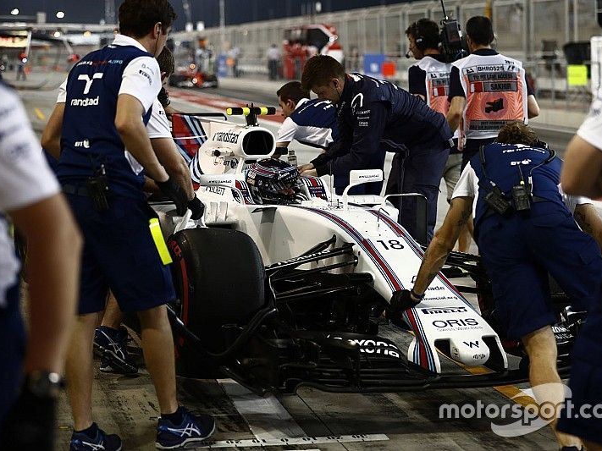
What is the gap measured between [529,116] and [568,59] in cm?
1467

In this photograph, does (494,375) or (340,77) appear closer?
(494,375)

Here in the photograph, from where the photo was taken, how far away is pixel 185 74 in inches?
1665

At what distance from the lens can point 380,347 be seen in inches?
187

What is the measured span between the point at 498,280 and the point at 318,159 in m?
2.73

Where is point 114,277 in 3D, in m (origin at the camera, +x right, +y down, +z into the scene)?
(-0.74, 0.21, 4.49)

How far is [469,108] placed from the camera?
8.19 meters

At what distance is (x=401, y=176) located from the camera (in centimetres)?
758

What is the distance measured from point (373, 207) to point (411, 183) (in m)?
1.34

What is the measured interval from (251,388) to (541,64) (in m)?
20.4

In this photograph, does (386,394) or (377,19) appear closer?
(386,394)

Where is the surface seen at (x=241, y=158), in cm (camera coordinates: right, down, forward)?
(-35, -40, 667)

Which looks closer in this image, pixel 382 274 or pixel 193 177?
pixel 382 274

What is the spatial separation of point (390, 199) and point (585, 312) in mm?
3587

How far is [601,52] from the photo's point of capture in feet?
69.1

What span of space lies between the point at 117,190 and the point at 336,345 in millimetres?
1131

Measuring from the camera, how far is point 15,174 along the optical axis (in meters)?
2.17

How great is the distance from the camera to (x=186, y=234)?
208 inches

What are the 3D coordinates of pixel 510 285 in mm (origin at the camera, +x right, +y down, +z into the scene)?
(831, 239, 4475)

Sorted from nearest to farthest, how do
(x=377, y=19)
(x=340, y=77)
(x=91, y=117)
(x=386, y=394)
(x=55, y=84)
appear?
(x=91, y=117) < (x=386, y=394) < (x=340, y=77) < (x=377, y=19) < (x=55, y=84)

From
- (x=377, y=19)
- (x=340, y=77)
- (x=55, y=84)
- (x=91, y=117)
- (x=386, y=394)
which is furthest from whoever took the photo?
(x=55, y=84)

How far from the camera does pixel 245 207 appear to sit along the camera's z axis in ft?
20.2

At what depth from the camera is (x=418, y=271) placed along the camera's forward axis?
5042 mm
